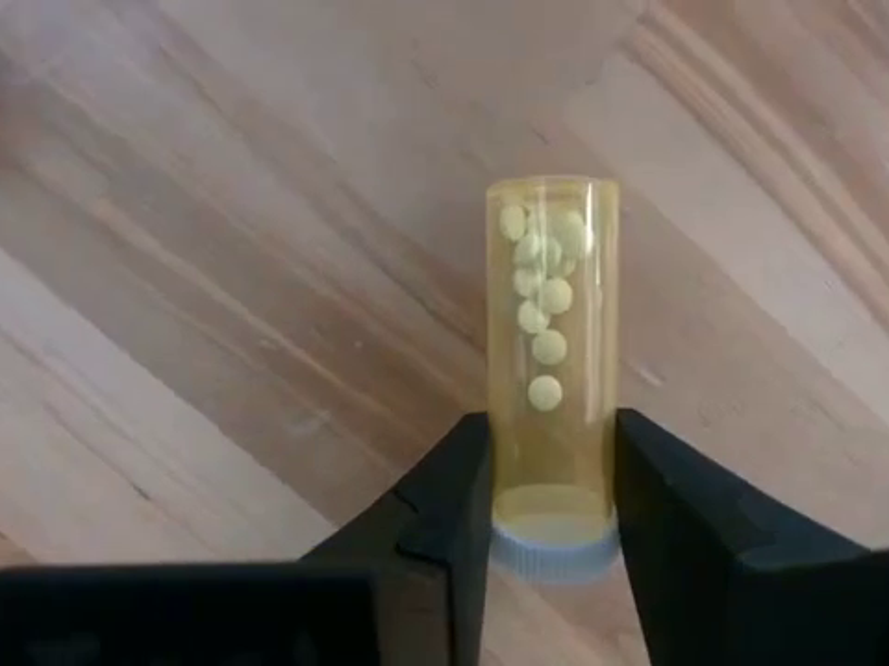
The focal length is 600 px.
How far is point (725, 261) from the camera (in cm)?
11.5
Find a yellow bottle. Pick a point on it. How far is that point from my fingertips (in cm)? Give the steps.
Where the fingertips would meet: pixel (554, 435), depth: about 10.9 cm
Yellow bottle: pixel (552, 211), depth: about 10.0 cm
Forward = object depth - fingertip depth = 10.0 - 10.9 = -0.9 cm
Right of the fingertips: about -0.1 cm
Down from the fingertips: about -3.9 cm
Straight-line distance = sqrt(forward^2 + right^2 + down^2) = sqrt((-0.9)^2 + (-0.1)^2 + (-3.9)^2) = 4.0 cm
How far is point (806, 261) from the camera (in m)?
0.12
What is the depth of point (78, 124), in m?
0.11
